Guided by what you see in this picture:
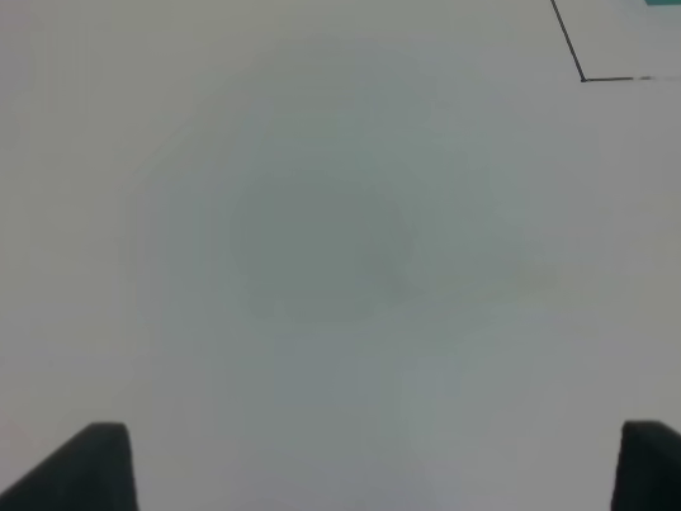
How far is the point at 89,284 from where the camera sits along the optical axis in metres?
0.42

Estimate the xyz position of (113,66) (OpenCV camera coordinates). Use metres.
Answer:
(-0.151, -0.126, 0.523)

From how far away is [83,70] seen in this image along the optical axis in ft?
1.71

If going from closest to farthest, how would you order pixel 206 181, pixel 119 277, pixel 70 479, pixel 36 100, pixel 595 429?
pixel 70 479 → pixel 595 429 → pixel 119 277 → pixel 206 181 → pixel 36 100

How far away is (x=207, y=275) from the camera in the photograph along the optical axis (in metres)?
0.42

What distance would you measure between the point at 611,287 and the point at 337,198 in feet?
0.54

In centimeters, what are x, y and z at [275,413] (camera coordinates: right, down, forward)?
(-3.1, 7.7, 37.4)

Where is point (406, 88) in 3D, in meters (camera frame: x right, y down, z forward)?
(0.044, -0.113, 0.517)

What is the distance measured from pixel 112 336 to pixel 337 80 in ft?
0.76

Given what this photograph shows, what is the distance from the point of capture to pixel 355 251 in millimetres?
434

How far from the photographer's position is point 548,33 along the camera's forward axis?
21.85 inches

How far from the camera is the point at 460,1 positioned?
57.4cm

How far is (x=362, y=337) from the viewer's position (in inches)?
15.76

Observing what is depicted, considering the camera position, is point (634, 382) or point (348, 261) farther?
point (348, 261)

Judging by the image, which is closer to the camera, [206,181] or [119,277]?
[119,277]

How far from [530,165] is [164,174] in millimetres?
224

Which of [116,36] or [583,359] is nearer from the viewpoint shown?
[583,359]

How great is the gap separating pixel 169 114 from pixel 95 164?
0.06 metres

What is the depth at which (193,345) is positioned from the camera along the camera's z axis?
1.300 feet

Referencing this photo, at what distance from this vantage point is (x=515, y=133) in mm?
493

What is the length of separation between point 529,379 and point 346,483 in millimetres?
107

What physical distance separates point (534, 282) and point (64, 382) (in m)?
0.25

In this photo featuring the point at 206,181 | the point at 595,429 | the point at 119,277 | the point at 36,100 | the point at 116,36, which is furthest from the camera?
the point at 116,36
